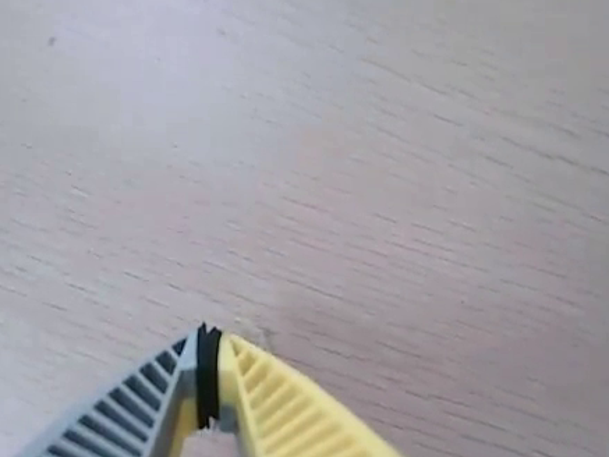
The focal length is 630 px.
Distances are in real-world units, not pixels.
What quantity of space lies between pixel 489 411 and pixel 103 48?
125 mm

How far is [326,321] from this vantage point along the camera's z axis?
14.9 cm

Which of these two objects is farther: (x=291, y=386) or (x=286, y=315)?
(x=286, y=315)

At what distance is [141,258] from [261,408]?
58 millimetres

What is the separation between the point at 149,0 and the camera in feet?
0.508

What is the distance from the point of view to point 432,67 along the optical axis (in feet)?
0.515

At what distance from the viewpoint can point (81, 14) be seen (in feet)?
0.501

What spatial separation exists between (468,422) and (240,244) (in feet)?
0.218

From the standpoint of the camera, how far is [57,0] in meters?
0.153

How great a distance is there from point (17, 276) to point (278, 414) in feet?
0.258

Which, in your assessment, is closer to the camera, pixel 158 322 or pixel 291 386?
pixel 291 386

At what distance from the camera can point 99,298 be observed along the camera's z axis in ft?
0.471

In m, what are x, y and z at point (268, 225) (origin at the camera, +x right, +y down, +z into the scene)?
(-0.009, -0.001, 0.149)

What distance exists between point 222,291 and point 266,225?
0.019m

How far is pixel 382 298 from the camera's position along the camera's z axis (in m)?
0.150

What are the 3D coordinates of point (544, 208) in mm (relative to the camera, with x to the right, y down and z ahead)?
(56, -5, 156)

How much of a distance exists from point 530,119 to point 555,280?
0.039m

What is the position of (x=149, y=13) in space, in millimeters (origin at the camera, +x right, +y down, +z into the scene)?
(-38, -53, 154)

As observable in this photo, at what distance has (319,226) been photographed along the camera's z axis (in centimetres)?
15.1

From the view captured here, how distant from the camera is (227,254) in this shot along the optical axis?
0.483 ft

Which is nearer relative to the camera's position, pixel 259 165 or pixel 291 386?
pixel 291 386
